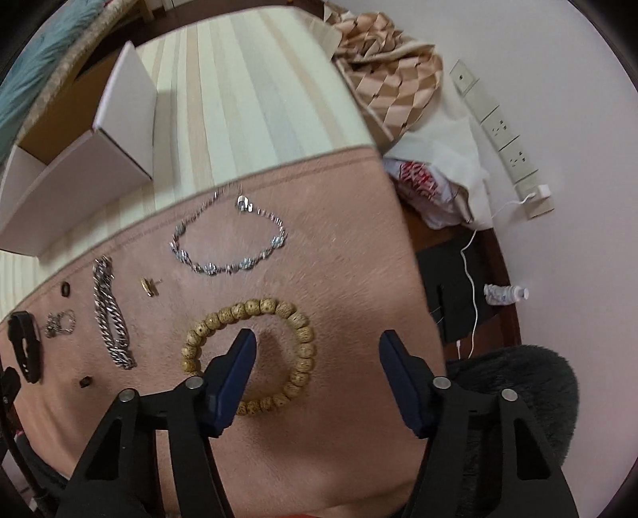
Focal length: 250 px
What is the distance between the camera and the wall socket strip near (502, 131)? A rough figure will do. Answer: 39 centimeters
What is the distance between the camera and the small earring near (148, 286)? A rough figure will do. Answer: 13 centimeters
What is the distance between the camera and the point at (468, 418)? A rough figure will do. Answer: 6 centimeters
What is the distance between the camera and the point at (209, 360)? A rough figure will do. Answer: 13 centimeters
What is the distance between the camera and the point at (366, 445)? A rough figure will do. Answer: 13 centimeters
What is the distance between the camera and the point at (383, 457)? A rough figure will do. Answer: 13 centimeters
